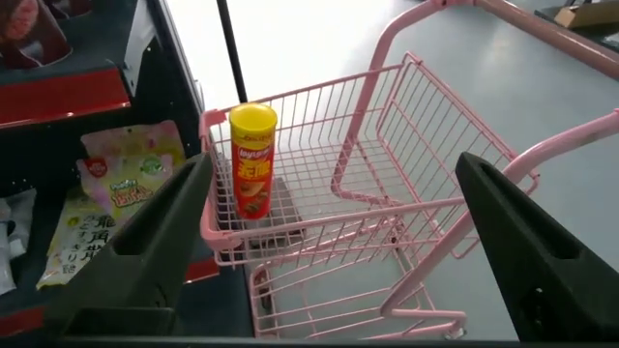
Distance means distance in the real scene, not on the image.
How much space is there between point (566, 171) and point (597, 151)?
0.266 meters

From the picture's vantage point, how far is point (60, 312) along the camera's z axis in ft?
0.202

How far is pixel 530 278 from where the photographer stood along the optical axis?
0.258 feet

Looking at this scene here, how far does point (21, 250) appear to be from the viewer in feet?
2.118

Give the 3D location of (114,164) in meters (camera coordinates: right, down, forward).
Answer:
(-0.348, -0.019, 0.572)

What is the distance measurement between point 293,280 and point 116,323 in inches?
44.91

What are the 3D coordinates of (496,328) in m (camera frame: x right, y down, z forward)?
(0.638, 0.513, 1.052)

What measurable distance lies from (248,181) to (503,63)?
247.8 centimetres

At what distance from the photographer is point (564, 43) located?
1.321 feet

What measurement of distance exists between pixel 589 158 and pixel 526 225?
209.0 centimetres

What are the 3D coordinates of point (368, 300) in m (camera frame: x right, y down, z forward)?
(0.212, 0.432, 1.091)

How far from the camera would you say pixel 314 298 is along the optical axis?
3.663 feet

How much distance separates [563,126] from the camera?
1.832 m

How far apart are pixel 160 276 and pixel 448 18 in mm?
3286

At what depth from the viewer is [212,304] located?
3.153ft

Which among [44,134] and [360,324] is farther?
[360,324]

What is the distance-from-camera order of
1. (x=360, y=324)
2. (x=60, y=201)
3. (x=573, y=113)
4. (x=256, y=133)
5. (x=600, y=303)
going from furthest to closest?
(x=573, y=113) > (x=360, y=324) > (x=60, y=201) > (x=256, y=133) > (x=600, y=303)

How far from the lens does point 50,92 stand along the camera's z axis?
326mm

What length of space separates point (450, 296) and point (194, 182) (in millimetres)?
1255

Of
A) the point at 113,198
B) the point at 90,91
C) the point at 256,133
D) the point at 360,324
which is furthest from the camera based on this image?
the point at 360,324

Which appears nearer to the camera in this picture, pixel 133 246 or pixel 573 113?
pixel 133 246

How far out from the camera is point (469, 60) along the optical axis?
2305mm

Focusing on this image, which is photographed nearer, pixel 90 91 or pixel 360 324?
pixel 90 91
